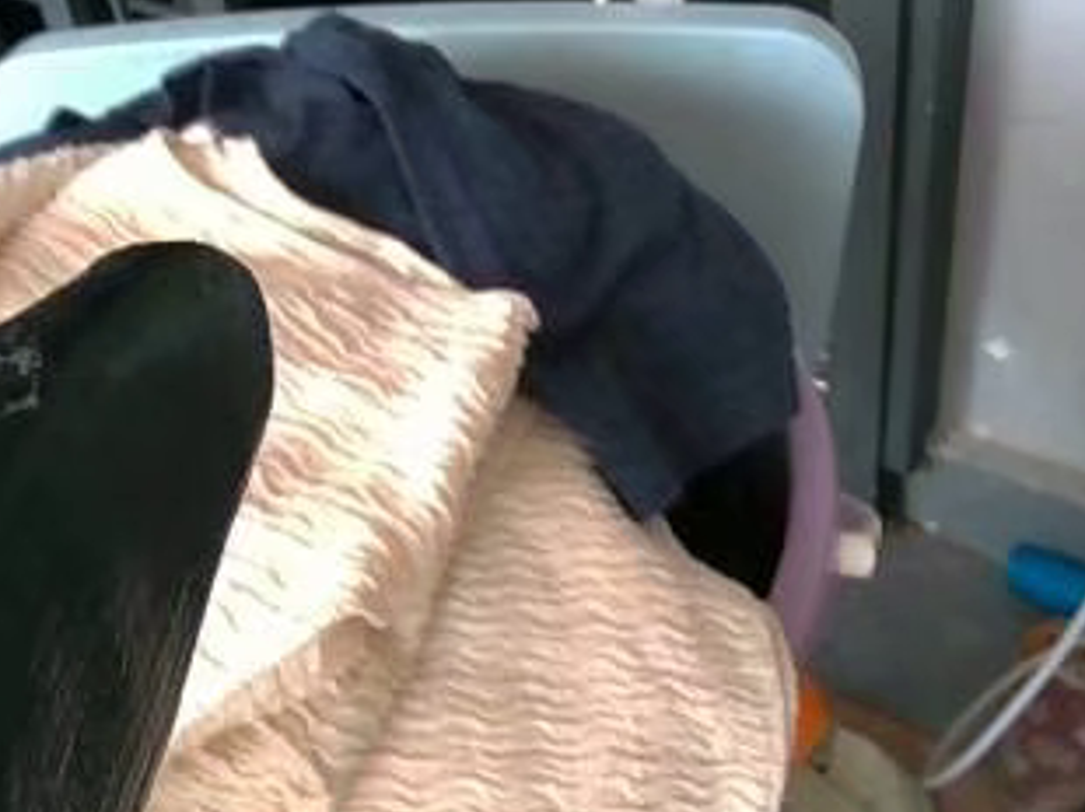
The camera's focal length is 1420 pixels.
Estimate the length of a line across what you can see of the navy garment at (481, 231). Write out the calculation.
Physical size ≈ 20.4 cm
Edge pixels: (194, 63), (791, 414)
Size in the image = sqrt((791 - 194)^2 + (414 - 63)^2) = 693 px
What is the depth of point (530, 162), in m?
0.376
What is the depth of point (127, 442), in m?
0.080
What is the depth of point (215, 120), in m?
0.388
